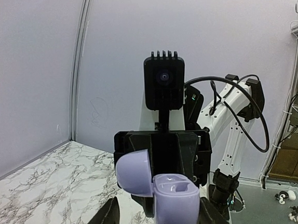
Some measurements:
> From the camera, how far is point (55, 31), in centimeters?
~64 centimeters.
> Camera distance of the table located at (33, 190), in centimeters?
~46 centimeters.
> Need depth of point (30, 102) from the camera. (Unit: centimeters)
~61 centimeters.
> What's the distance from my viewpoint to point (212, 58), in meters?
~0.67 meters.
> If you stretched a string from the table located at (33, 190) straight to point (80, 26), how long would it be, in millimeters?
~760 millimeters.
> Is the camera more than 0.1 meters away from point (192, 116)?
Yes.
